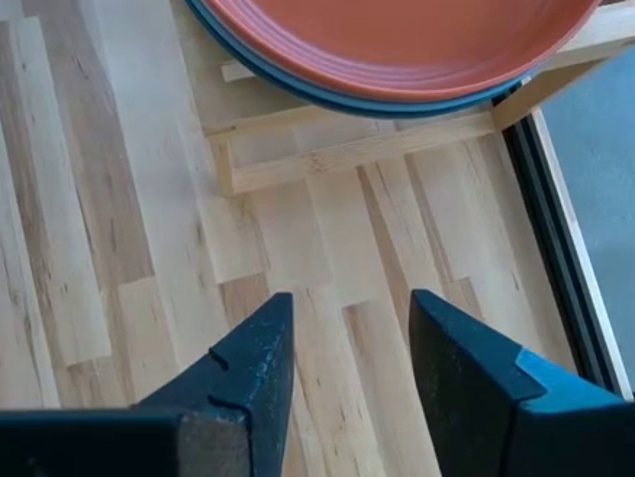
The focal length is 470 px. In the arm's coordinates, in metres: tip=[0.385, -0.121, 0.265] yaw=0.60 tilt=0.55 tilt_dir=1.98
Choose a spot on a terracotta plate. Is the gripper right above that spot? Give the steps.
Terracotta plate: at (397, 35)
Spot straight below the gripper: (283, 314)
Gap right in the picture ≈ 0.033 m
Gap up in the picture ≈ 0.116 m
Picture right, in the arm's axes = (cos(yaw), sin(yaw)) = (cos(0.60), sin(0.60)) = (0.825, 0.565)
Picture up, in the arm's axes = (-sin(yaw), cos(yaw)) = (-0.565, 0.825)
Move = gap right · picture right + gap up · picture up = 0.033 · (0.825, 0.565) + 0.116 · (-0.565, 0.825) = (-0.038, 0.114) m
Target = tip + move = (0.385, -0.121) + (-0.038, 0.114) = (0.347, -0.007) m
Distance to move = √((-0.038)² + 0.114²) = 0.120 m
Lined up (within 0.02 m)? 0.120 ≥ 0.02, so no
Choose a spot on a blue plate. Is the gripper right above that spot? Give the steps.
Blue plate: at (318, 94)
Spot straight below the gripper: (283, 314)
Gap right in the picture ≈ -0.001 m
Gap up in the picture ≈ 0.084 m
Picture right, in the arm's axes = (cos(yaw), sin(yaw)) = (cos(0.60), sin(0.60)) = (0.825, 0.565)
Picture up, in the arm's axes = (-sin(yaw), cos(yaw)) = (-0.565, 0.825)
Move = gap right · picture right + gap up · picture up = -0.001 · (0.825, 0.565) + 0.084 · (-0.565, 0.825) = (-0.048, 0.069) m
Target = tip + move = (0.385, -0.121) + (-0.048, 0.069) = (0.337, -0.052) m
Distance to move = √((-0.048)² + 0.069²) = 0.084 m
Lined up (within 0.02 m)? 0.084 ≥ 0.02, so no
